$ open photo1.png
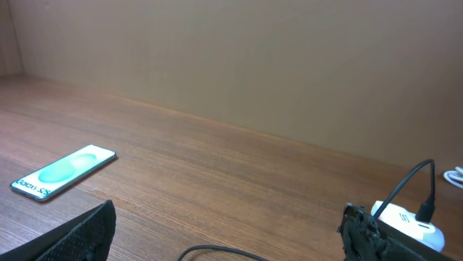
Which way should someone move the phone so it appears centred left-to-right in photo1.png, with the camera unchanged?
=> Right
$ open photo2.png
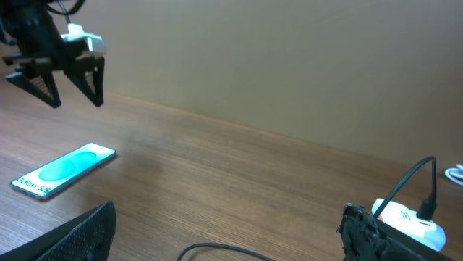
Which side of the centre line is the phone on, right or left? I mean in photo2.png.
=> Left
